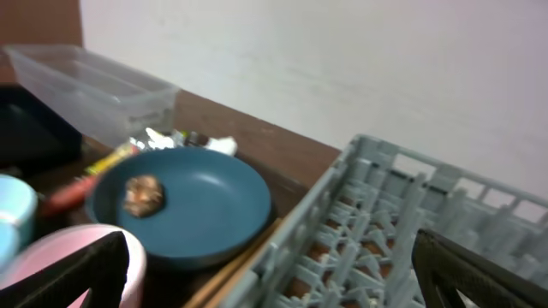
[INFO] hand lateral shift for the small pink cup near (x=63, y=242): 14.9 centimeters to the left
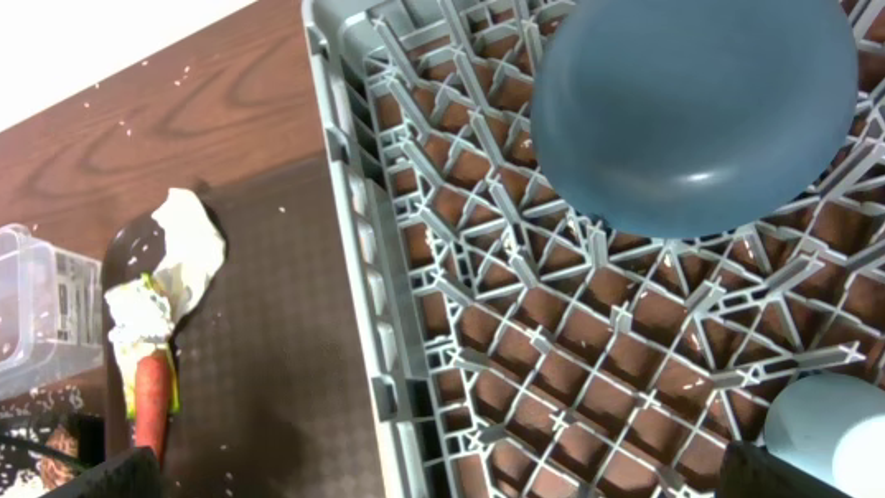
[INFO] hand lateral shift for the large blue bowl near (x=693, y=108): 14.2 centimeters to the right
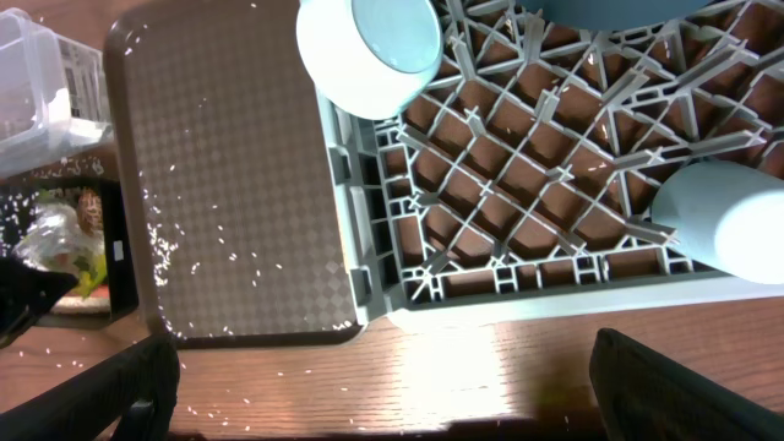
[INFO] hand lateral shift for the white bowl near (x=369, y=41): 1.5 centimeters to the left
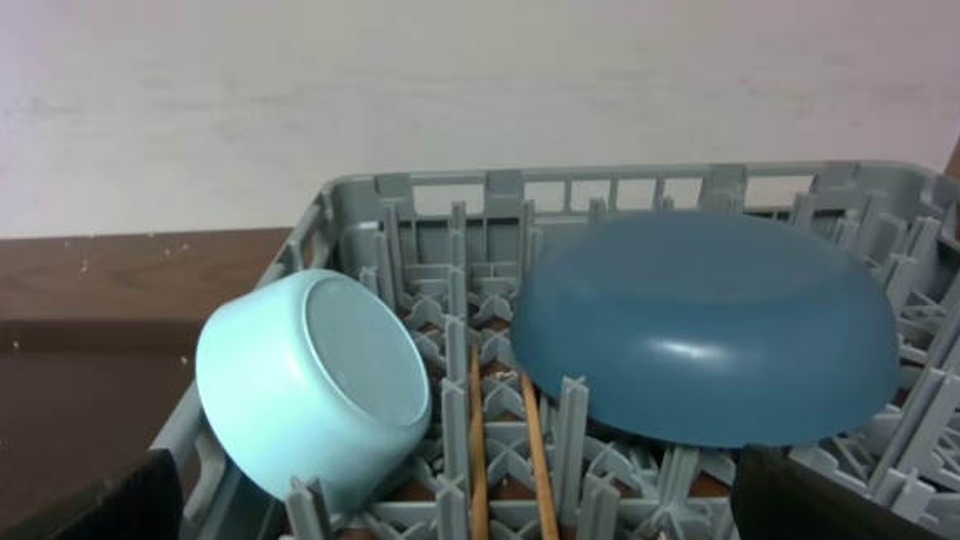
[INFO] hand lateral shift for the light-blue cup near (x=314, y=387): 5.8 centimeters to the left
